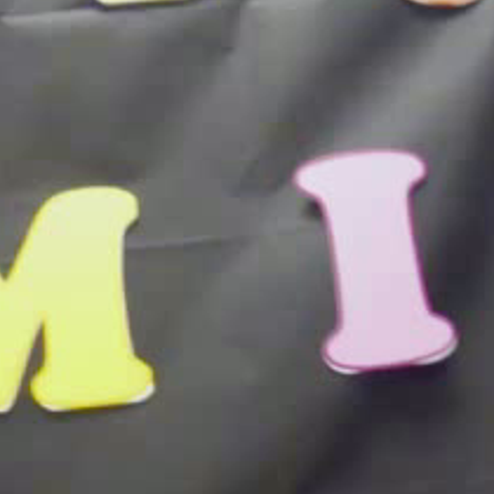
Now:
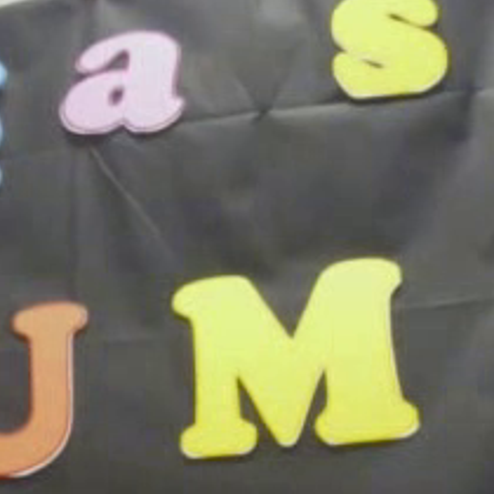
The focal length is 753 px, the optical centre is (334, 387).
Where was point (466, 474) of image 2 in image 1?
[210, 445]
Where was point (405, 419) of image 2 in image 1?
[137, 380]
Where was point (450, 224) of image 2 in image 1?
[199, 150]
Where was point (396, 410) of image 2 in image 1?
[126, 368]
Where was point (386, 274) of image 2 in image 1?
[120, 206]
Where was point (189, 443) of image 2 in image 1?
out of view
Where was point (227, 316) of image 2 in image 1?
out of view
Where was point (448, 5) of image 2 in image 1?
out of view
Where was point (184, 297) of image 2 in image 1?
out of view
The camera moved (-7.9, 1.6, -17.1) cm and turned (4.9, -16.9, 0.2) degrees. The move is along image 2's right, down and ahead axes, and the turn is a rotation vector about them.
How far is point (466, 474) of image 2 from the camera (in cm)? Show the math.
In image 1: (210, 445)
Lens distortion: too large to triangulate
Depth: about 105.9 cm
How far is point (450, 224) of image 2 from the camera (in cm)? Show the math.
In image 1: (199, 150)
Lens distortion: too large to triangulate
Depth: about 114.2 cm
